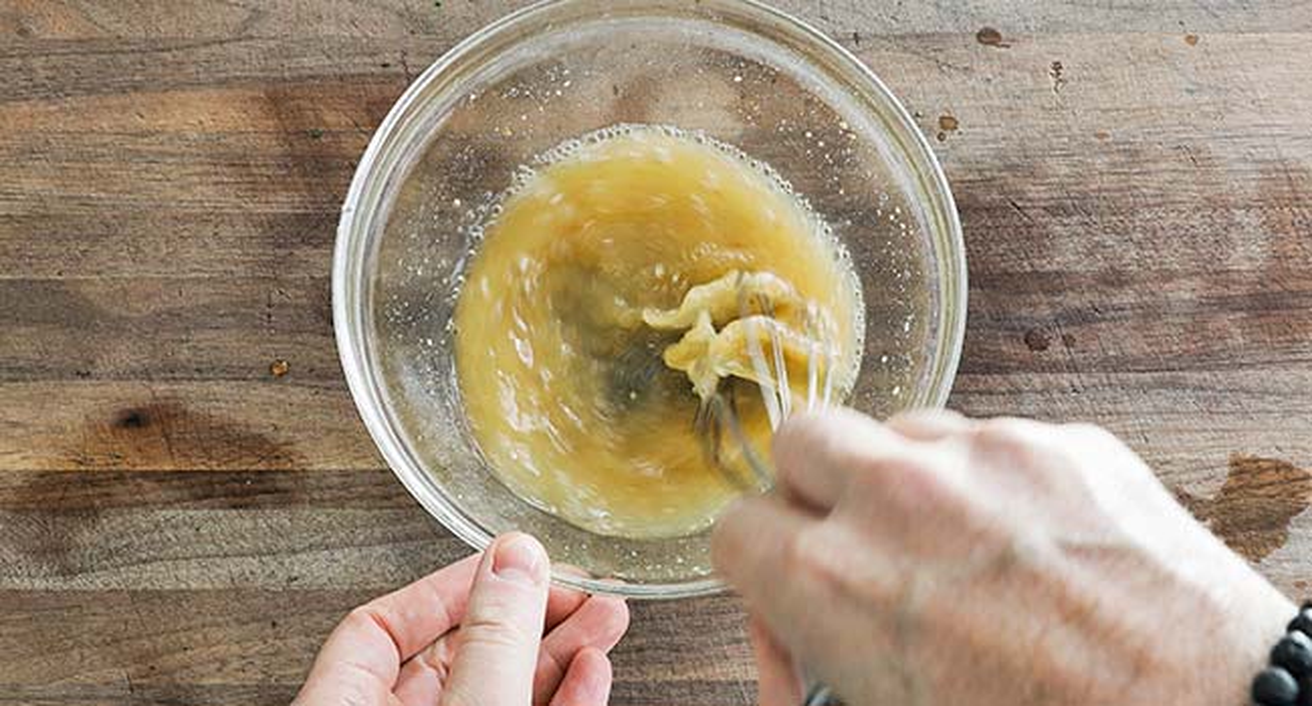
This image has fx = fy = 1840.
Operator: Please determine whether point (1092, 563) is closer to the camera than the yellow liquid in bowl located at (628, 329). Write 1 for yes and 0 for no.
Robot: 1
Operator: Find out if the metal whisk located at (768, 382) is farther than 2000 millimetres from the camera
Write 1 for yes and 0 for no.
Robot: 0
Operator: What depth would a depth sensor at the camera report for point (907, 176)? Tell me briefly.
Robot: Looks like 698 millimetres.
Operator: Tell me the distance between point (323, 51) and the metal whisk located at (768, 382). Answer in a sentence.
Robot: The distance is about 236 millimetres.
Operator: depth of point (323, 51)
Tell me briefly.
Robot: Depth: 751 millimetres.
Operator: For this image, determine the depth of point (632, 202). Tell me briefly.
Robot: Around 715 millimetres.
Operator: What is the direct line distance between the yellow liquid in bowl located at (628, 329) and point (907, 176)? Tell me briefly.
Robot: 122 millimetres
